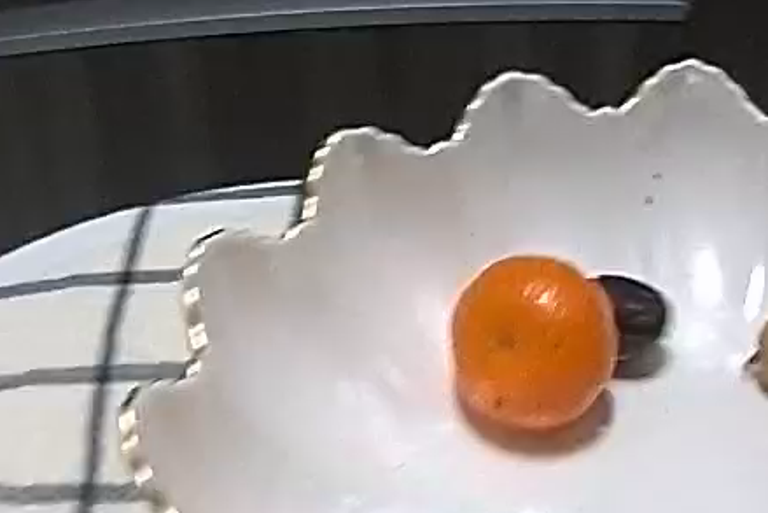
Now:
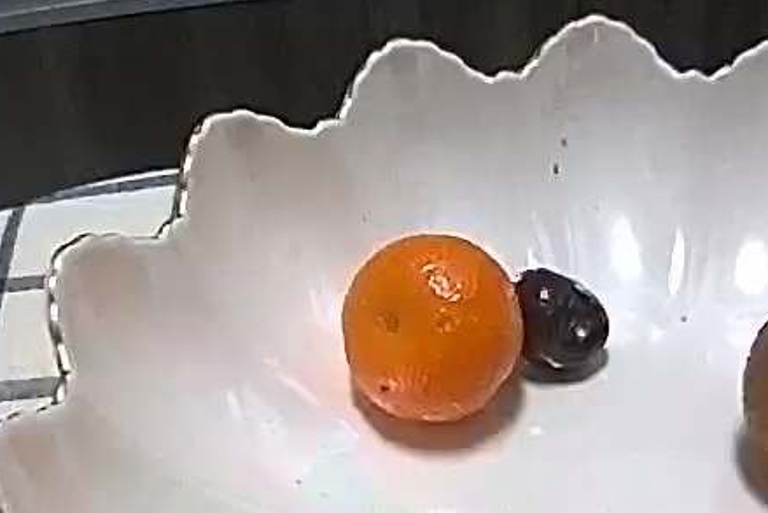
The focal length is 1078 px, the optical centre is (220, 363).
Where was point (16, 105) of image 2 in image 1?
[137, 113]
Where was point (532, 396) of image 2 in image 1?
[624, 401]
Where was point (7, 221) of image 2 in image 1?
[136, 218]
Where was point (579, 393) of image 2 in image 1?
[666, 398]
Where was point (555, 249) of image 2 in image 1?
[646, 271]
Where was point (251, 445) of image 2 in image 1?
[358, 431]
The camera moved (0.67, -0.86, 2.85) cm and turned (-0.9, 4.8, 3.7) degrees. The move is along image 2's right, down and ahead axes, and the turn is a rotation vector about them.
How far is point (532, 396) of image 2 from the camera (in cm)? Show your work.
Same point in image 1: (624, 401)
Lens distortion: too large to triangulate
Estimated depth ≈ 28.5 cm
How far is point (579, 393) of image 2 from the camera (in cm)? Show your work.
Same point in image 1: (666, 398)
Lens distortion: too large to triangulate
Estimated depth ≈ 28.4 cm
